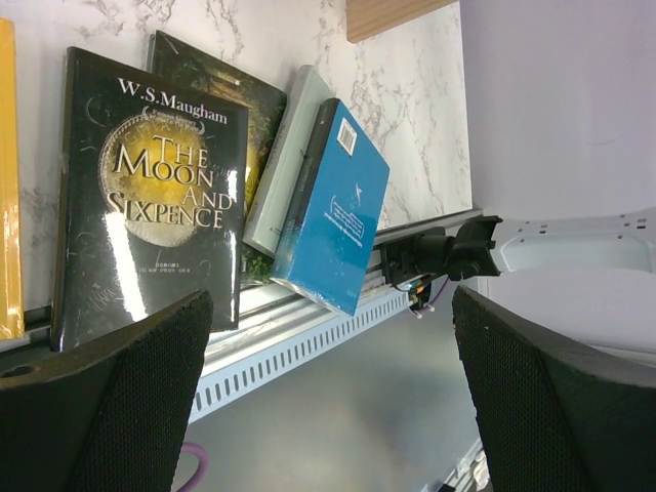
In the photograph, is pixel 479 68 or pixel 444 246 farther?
pixel 479 68

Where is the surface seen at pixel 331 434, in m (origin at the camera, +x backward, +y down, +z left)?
(-0.531, 0.248, 0.003)

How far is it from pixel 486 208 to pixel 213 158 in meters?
0.70

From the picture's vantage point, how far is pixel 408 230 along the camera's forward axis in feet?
2.20

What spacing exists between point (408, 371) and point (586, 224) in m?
0.35

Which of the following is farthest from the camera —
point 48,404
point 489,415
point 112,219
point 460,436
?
point 460,436

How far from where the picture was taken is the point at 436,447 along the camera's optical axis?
747 millimetres

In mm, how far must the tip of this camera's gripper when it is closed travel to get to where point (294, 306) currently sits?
339

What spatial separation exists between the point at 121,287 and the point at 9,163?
0.364 ft

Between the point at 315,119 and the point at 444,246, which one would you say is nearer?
the point at 315,119

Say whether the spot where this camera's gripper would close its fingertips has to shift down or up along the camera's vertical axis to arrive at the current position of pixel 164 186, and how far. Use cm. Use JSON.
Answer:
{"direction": "up", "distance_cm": 6.9}

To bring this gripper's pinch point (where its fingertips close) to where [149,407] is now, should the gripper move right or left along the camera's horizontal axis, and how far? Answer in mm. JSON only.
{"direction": "left", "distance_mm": 45}

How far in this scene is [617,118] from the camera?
0.71m

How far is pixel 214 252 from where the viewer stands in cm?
36.7

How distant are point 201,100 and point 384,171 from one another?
0.27m

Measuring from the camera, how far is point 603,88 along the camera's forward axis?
0.72 m

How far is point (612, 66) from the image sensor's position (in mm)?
701

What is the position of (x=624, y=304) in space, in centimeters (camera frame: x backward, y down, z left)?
(-75.0, 10.9, -54.9)

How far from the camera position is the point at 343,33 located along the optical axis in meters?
0.55

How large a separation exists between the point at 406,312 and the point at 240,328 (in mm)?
329

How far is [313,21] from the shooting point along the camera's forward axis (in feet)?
1.65

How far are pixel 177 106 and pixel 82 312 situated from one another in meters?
0.18

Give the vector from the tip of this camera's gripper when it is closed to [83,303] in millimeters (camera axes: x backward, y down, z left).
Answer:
(-139, 22, 179)

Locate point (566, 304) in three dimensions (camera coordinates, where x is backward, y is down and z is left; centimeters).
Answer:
(-81.6, 11.8, -47.6)

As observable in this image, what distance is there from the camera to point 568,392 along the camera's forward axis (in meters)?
0.08

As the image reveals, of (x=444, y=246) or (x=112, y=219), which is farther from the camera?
(x=444, y=246)

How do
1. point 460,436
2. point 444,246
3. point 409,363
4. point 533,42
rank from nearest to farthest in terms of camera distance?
point 444,246
point 409,363
point 533,42
point 460,436
